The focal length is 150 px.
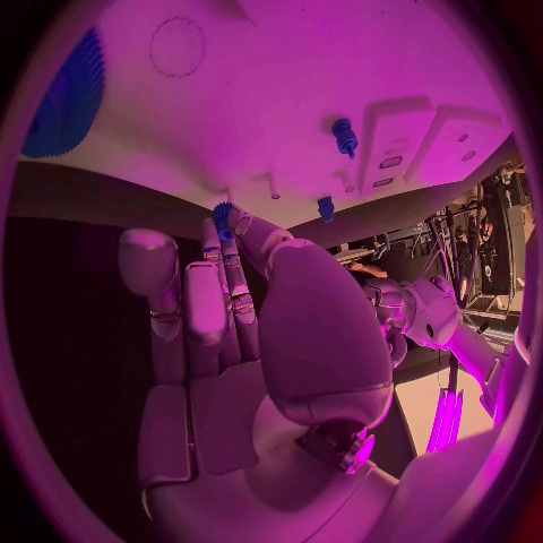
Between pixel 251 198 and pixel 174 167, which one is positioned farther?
pixel 251 198

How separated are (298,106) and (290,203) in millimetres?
117

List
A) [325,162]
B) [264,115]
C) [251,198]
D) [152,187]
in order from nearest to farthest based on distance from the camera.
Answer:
[264,115] → [152,187] → [325,162] → [251,198]

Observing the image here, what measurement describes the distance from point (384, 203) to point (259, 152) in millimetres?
244

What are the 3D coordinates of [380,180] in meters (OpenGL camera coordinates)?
(0.127, 0.082, -0.133)

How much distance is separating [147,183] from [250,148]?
0.083 metres

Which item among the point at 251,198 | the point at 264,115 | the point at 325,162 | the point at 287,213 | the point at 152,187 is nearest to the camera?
the point at 264,115

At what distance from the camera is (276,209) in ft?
0.641

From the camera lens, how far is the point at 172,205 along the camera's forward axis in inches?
5.40

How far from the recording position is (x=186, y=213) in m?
0.158

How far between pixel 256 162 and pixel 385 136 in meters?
0.102

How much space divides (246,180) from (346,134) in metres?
0.087

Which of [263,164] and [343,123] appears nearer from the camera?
[343,123]

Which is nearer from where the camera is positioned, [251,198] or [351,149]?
[351,149]

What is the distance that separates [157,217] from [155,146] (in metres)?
0.103

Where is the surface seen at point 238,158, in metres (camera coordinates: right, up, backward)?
(-0.022, 0.067, -0.100)

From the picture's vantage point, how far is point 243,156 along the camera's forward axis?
0.099 metres

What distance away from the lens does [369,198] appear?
18.9 cm

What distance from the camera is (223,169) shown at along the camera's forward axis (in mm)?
105

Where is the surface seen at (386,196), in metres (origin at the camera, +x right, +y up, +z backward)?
(0.187, 0.096, -0.187)

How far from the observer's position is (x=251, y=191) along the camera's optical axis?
0.473 ft

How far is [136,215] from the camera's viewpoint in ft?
0.414

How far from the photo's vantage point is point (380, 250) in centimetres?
125.4
